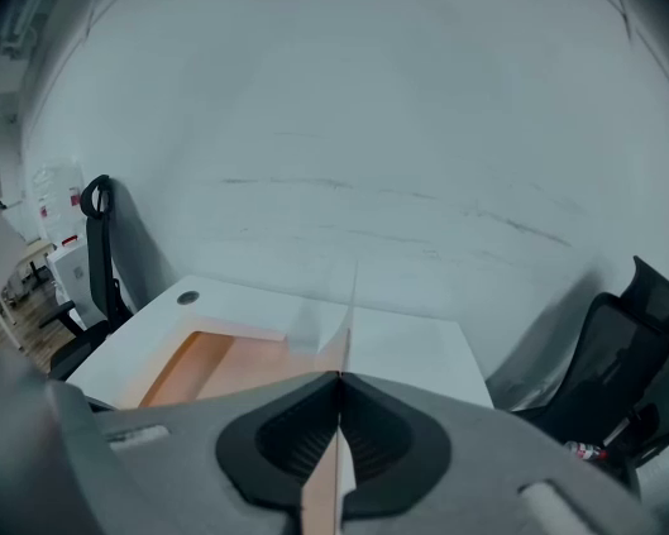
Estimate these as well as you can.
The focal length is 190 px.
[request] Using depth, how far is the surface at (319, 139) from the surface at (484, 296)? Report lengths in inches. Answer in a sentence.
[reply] The direct distance between the surface at (319, 139) and the surface at (484, 296) works out to 23.3 in.
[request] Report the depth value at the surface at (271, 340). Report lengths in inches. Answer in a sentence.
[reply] The camera sees the surface at (271, 340) at a depth of 12.8 in.
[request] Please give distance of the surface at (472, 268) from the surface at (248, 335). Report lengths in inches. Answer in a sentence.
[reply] The actual distance between the surface at (472, 268) and the surface at (248, 335) is close to 21.3 in.
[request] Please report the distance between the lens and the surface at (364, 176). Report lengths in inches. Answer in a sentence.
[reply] Seen from the camera, the surface at (364, 176) lies at a depth of 15.5 in.
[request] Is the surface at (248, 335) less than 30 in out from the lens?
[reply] Yes
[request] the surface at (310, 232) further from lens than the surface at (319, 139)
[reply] Yes
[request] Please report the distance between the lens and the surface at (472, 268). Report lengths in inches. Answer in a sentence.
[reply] The camera is separated from the surface at (472, 268) by 16.9 in.
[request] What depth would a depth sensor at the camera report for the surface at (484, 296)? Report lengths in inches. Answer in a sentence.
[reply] The surface at (484, 296) is at a depth of 17.8 in.
